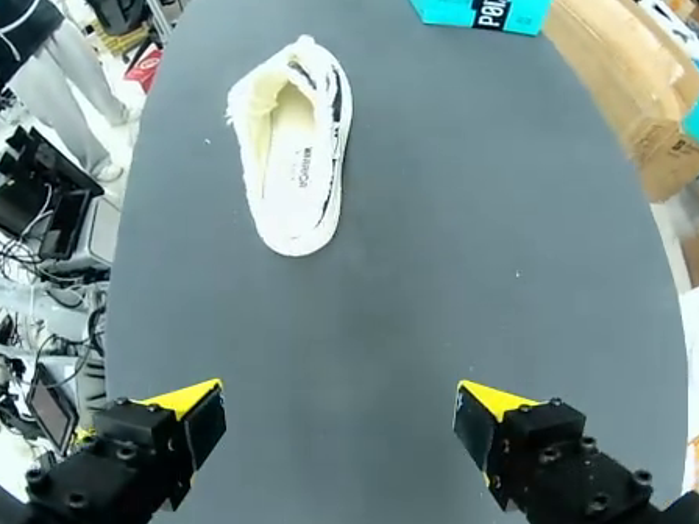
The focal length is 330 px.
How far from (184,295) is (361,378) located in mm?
185

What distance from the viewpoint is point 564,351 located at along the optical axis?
26.5cm

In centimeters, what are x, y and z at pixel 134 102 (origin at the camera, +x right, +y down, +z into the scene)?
(-125.6, -95.0, 146.2)

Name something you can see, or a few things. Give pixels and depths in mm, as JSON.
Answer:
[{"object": "shoe", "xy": [290, 161], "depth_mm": 304}]

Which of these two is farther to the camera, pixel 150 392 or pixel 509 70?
pixel 509 70

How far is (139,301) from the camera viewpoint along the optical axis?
291 millimetres

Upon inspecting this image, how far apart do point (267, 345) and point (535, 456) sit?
252mm

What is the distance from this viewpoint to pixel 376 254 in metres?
0.300

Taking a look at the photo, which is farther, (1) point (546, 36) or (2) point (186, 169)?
(1) point (546, 36)

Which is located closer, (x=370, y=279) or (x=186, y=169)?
(x=370, y=279)

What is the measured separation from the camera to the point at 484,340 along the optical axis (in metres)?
0.272

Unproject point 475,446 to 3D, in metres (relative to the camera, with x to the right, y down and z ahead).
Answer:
(0.038, 0.055, 0.082)

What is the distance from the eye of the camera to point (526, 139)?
1.120 ft

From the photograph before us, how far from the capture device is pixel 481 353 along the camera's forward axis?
0.269 metres

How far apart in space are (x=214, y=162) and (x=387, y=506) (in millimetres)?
394

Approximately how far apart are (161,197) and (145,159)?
76 millimetres

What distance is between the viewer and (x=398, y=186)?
322 millimetres

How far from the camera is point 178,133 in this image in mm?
359
